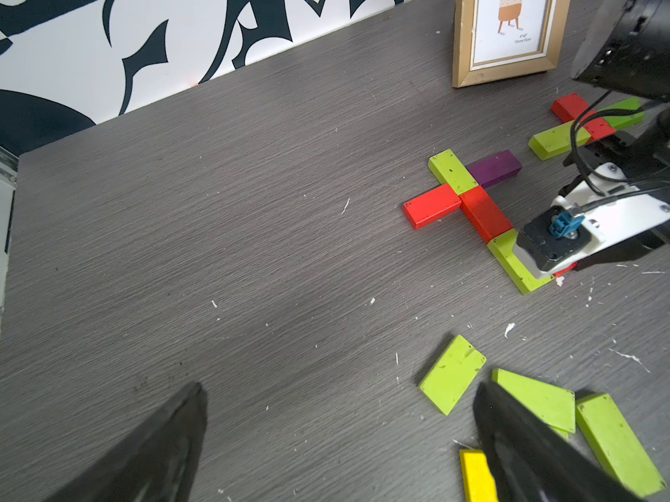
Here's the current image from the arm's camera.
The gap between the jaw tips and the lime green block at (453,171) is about 30.5 centimetres.
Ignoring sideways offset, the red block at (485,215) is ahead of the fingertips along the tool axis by 22.4 centimetres.
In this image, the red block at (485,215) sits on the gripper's right.
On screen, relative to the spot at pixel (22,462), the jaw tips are higher.
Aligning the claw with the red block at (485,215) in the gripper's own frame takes 16.3 centimetres right and 2.7 centimetres down.
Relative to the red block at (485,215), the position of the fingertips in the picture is lower.
